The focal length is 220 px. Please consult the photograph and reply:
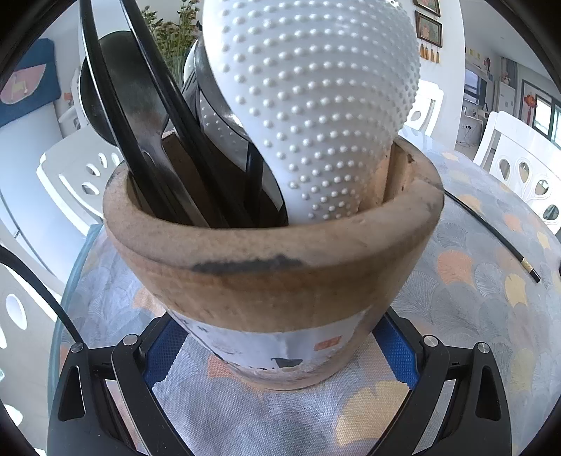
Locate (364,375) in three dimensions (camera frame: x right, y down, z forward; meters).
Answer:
(0.053, 0.086, 0.104)

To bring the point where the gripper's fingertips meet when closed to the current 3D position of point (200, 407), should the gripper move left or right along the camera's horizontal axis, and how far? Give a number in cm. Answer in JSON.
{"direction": "left", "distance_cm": 4.7}

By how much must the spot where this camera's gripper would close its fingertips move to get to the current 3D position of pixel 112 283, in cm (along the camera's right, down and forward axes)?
(-16.8, 1.5, 3.5)

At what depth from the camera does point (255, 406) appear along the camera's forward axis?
95mm

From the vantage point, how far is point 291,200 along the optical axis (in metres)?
0.061

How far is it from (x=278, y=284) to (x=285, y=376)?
0.207 ft

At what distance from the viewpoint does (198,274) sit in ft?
0.103

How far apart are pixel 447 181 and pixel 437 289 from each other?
0.224 m

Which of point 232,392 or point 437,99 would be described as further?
point 437,99

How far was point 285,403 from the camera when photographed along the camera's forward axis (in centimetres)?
9.6

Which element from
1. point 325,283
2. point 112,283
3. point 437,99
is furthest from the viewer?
point 437,99

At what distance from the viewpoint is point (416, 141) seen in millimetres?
407

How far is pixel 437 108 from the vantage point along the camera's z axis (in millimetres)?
461

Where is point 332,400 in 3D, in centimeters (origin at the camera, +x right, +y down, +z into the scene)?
(3.1, 9.6, 9.5)

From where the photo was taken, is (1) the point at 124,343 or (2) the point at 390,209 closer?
(2) the point at 390,209

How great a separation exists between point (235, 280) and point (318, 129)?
0.118 ft

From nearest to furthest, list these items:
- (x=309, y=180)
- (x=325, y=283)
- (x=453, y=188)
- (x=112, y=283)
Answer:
(x=325, y=283)
(x=309, y=180)
(x=112, y=283)
(x=453, y=188)

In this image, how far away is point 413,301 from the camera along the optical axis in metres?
0.135

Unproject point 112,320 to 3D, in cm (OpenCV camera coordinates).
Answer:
(-14.7, 7.5, 13.6)

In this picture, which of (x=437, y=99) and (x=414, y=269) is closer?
(x=414, y=269)

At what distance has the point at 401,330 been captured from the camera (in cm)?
7.4

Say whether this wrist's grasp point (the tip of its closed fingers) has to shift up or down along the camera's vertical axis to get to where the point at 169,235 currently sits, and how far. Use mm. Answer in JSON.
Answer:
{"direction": "up", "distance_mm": 35}

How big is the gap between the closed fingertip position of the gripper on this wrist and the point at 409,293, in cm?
10.2

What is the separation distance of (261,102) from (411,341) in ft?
0.310

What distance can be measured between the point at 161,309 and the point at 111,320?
0.056 meters

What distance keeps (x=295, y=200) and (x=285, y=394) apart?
0.361 ft

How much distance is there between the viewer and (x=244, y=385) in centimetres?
10.6
